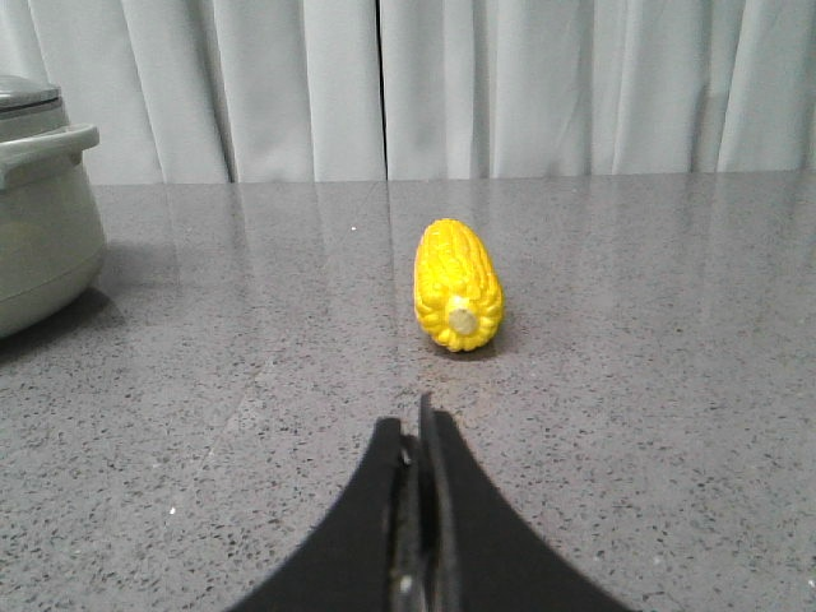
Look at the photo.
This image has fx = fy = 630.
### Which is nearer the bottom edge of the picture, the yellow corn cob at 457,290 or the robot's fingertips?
The robot's fingertips are nearer the bottom of the picture than the yellow corn cob at 457,290.

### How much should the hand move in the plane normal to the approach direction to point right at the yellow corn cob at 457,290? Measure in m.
Go 0.024 meters right and 0.047 meters down.

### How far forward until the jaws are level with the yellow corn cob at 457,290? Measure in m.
That'd be 0.219 meters.

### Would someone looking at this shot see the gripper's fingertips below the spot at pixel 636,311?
Yes.

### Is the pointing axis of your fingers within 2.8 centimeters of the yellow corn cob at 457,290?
No.

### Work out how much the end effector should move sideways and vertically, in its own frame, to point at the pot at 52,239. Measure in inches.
Move 8.6 inches left and 1.4 inches down.

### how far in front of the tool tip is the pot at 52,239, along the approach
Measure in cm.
The pot at 52,239: 27.4 centimeters.

